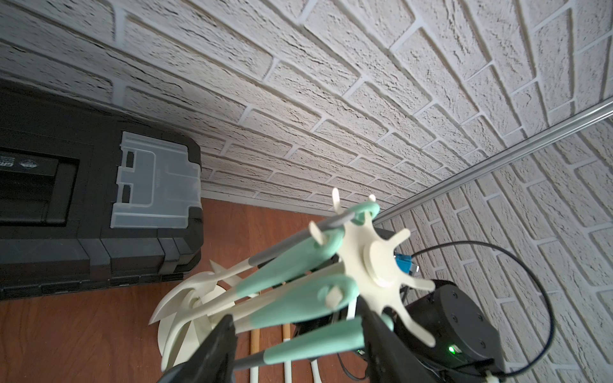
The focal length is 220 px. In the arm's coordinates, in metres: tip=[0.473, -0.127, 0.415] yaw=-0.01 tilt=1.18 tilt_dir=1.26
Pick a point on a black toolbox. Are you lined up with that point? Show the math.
Black toolbox: at (101, 208)
Where the gripper would land, going straight down: (161, 349)
Gap right in the picture ≈ -0.127 m
Gap up in the picture ≈ 0.119 m
Picture right, in the arm's axes = (cos(yaw), sin(yaw)) = (cos(-0.01), sin(-0.01)) = (1.000, -0.010)
Picture up, in the arm's axes = (-sin(yaw), cos(yaw)) = (0.010, 1.000)
Move = gap right · picture right + gap up · picture up = -0.127 · (1.000, -0.010) + 0.119 · (0.010, 1.000) = (-0.126, 0.120) m
New position = tip + move = (0.473, -0.127) + (-0.126, 0.120) = (0.347, -0.007) m
Length of the move = √((-0.126)² + 0.120²) = 0.174 m
Lined up (within 0.02 m)? 0.174 ≥ 0.02, so no
